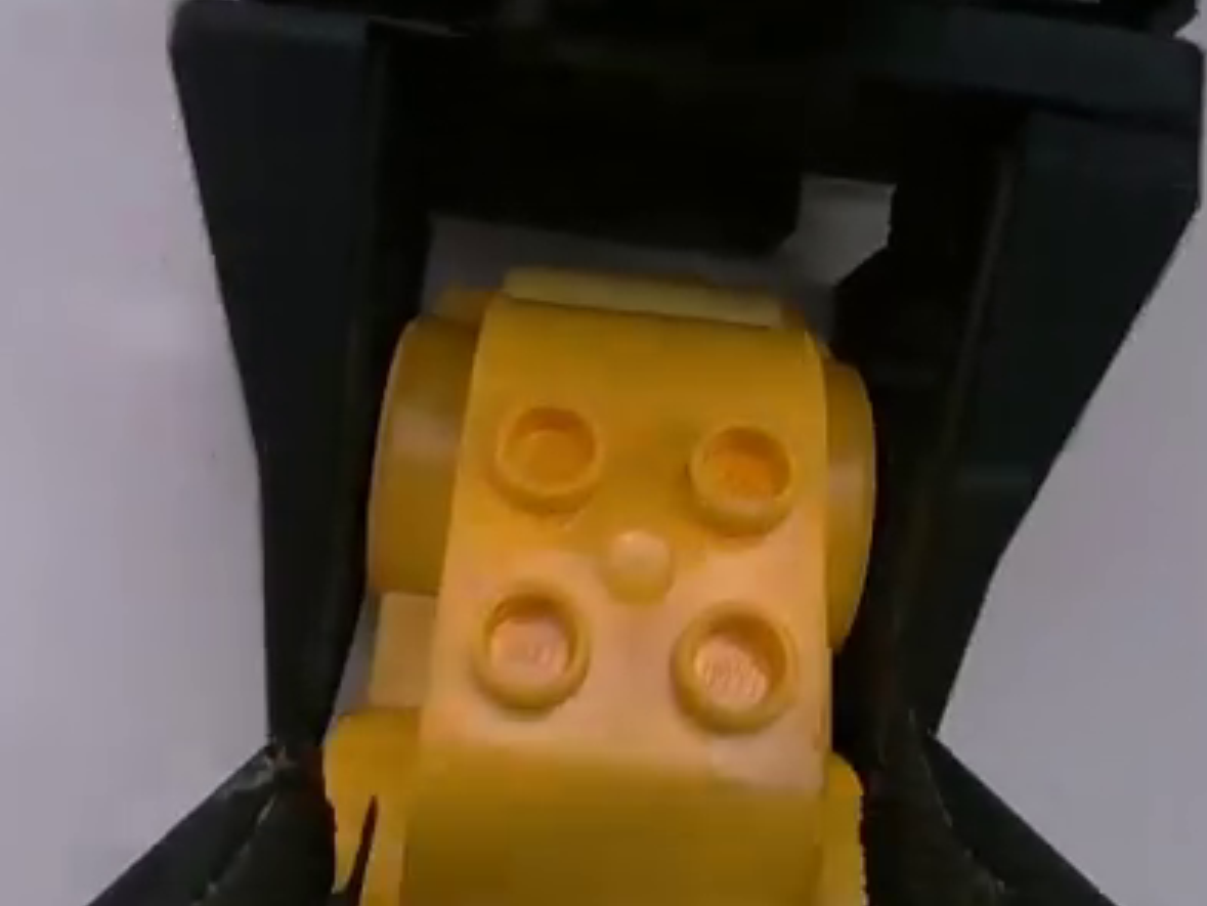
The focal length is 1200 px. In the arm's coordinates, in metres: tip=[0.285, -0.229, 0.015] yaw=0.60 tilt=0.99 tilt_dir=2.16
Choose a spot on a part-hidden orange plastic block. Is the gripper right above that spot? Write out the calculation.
Part-hidden orange plastic block: at (624, 505)
Spot straight below the gripper: (591, 799)
Error right in the picture ~ 0.003 m
Error up in the picture ~ 0.024 m
Picture right, in the arm's axes = (cos(yaw), sin(yaw)) = (cos(0.60), sin(0.60)) = (0.825, 0.565)
Picture up, in the arm's axes = (-sin(yaw), cos(yaw)) = (-0.565, 0.825)
Move = error right * picture right + error up * picture up = 0.003 * (0.825, 0.565) + 0.024 * (-0.565, 0.825) = (-0.011, 0.021) m
Target = tip + move = (0.285, -0.229) + (-0.011, 0.021) = (0.274, -0.208) m
Distance to move = sqrt((-0.011)**2 + 0.021**2) = 0.024 m
Lined up (within 0.02 m)? 0.024 >= 0.02, so no
